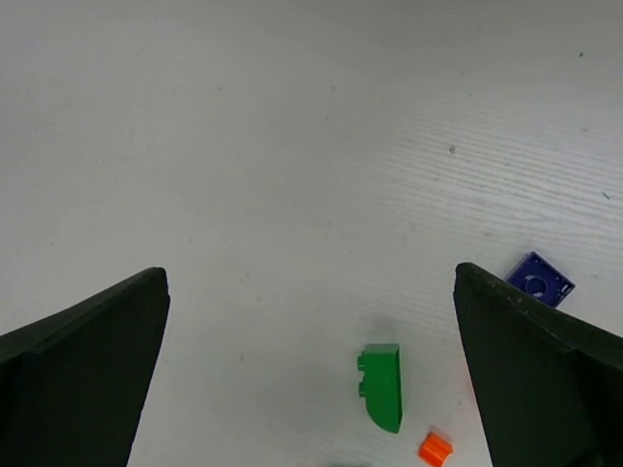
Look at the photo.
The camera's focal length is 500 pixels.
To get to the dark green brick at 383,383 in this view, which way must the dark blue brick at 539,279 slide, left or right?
left

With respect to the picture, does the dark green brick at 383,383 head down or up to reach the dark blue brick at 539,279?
up

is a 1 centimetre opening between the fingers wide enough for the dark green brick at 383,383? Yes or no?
no

